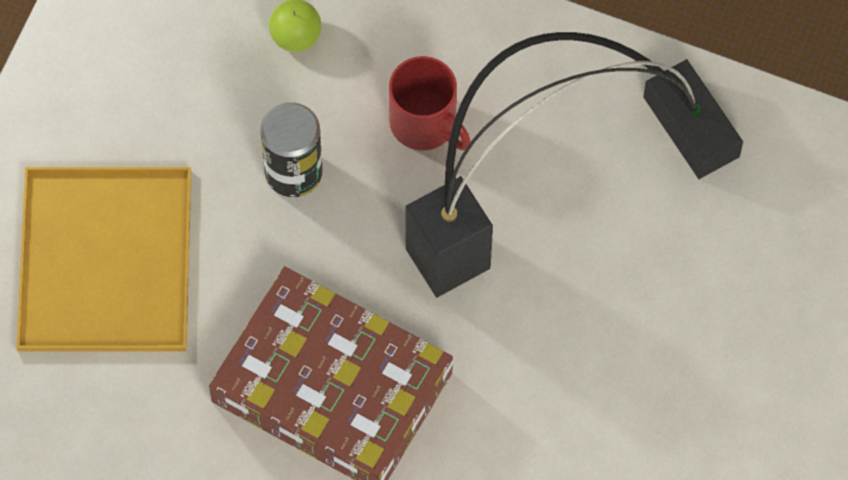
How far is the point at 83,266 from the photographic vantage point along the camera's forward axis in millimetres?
3721

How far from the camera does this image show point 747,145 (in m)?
3.785

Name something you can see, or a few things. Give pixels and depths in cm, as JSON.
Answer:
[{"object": "box", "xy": [331, 378], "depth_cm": 361.5}, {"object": "mug", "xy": [424, 104], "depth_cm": 379.8}]

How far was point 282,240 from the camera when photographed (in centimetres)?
373.7

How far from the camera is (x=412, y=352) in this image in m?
3.627

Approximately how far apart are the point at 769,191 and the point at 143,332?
2.379 feet

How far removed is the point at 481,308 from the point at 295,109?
12.00 inches

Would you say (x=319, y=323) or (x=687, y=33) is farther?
(x=687, y=33)

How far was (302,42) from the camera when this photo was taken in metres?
3.789

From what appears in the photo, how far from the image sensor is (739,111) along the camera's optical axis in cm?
380.1

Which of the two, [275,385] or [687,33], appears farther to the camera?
[687,33]

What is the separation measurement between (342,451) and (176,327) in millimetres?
254

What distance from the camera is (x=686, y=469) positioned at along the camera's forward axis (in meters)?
3.636

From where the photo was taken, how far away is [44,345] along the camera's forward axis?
3675 millimetres

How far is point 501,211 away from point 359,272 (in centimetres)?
17.7

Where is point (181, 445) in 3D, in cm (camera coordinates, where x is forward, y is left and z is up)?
(364.4, 26.6, -22.6)

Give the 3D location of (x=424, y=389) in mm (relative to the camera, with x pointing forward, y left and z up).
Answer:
(3610, -1, -163)
